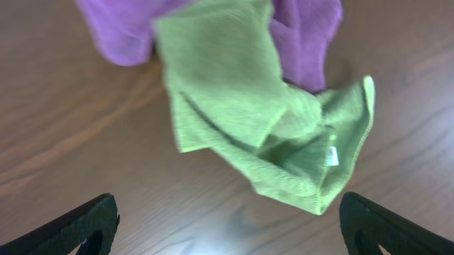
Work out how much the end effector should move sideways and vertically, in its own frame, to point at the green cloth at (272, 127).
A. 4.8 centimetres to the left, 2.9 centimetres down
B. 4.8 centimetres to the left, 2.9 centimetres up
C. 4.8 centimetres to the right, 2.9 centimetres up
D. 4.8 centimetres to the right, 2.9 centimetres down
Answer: D
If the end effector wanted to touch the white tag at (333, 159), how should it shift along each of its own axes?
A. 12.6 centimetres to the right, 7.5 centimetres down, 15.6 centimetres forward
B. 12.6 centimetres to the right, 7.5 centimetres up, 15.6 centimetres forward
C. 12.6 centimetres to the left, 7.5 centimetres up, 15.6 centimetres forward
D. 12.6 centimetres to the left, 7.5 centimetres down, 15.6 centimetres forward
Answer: A
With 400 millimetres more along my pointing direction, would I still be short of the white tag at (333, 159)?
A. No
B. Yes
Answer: A
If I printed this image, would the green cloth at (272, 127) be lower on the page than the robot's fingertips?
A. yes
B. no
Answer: B
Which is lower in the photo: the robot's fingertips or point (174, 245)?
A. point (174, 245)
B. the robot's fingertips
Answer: A
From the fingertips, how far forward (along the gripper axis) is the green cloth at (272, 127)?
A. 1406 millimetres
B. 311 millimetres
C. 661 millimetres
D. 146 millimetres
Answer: D
